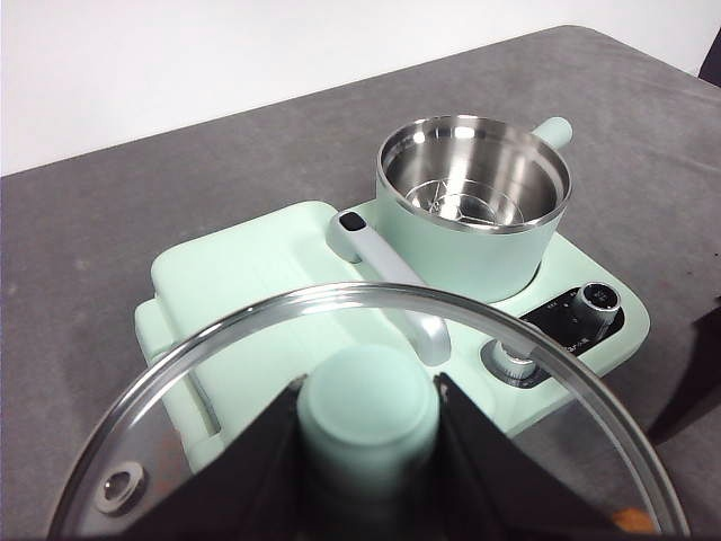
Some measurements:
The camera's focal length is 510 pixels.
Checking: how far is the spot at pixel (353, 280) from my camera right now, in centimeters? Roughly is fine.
40

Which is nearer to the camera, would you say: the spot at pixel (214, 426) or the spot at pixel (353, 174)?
spot at pixel (214, 426)

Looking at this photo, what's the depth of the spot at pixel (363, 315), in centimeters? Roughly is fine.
39

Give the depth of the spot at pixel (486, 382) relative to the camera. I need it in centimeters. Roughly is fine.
35

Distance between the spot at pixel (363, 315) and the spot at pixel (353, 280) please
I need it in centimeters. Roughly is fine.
3

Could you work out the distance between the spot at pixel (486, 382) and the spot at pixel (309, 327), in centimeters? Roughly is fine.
13

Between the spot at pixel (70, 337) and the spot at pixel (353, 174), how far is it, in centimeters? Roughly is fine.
36

